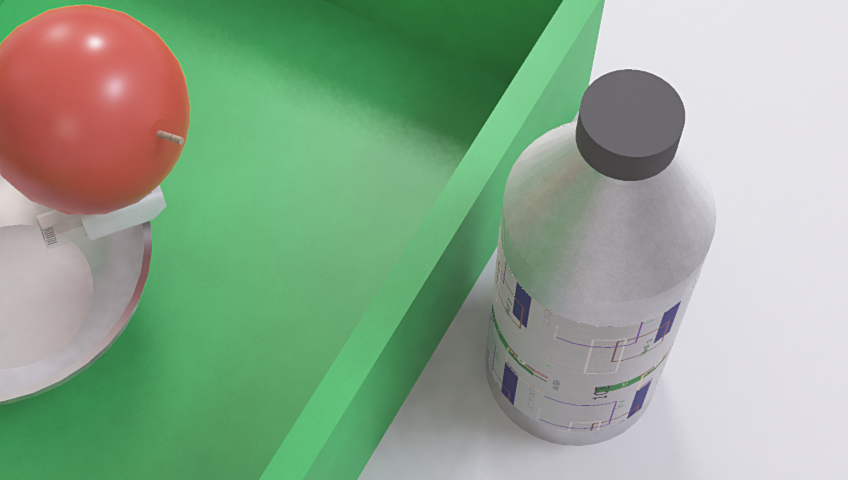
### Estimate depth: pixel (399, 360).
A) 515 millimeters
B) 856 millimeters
A)

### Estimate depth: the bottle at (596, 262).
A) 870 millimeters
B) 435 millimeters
B)

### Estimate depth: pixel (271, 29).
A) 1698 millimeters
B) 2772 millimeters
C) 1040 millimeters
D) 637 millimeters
D)

